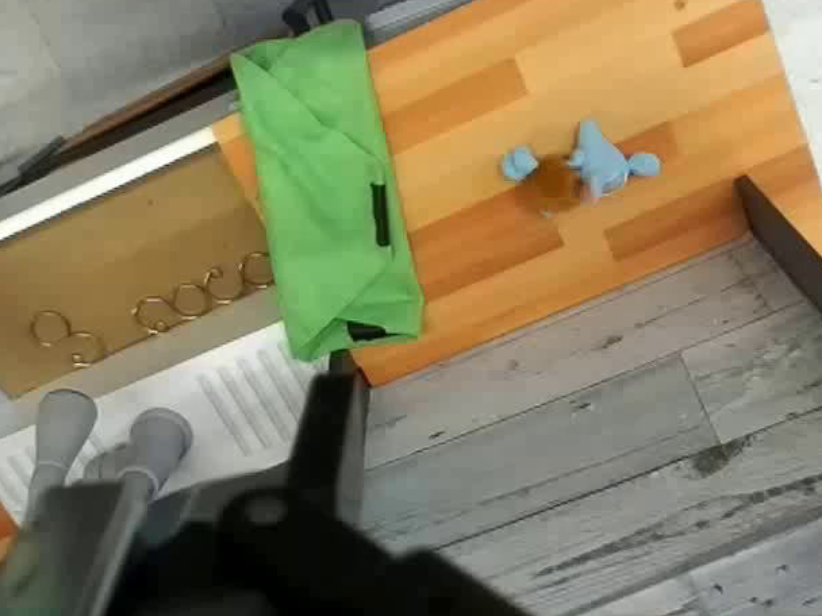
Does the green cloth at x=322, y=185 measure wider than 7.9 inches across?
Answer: no
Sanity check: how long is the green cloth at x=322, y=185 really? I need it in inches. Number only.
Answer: 9
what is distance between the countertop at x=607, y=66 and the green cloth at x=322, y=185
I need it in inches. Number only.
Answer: 9
